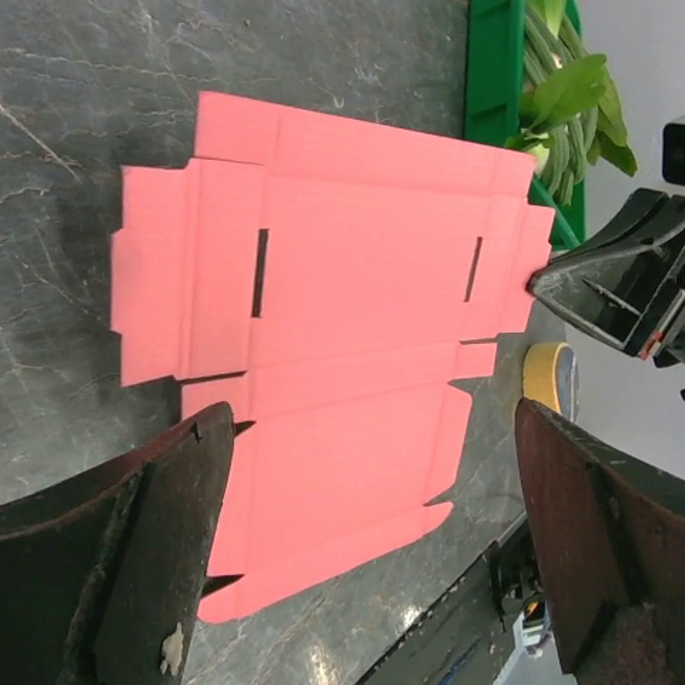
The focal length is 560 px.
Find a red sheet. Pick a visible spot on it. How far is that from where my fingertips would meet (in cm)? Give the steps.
Where the fingertips would meet: pixel (371, 417), depth ≈ 14.9 cm
Red sheet: pixel (318, 267), depth ≈ 22.4 cm
Forward = object depth - fingertip depth = 22.4 - 14.9 = 7.5 cm
Right of the fingertips ≈ -2.2 cm
Down from the fingertips ≈ -5.0 cm
Total distance = √(forward² + right² + down²) = √(7.5² + (-2.2)² + (-5.0)²) = 9.3 cm
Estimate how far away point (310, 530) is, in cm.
26.9
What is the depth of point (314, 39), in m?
0.357
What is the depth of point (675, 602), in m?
0.069
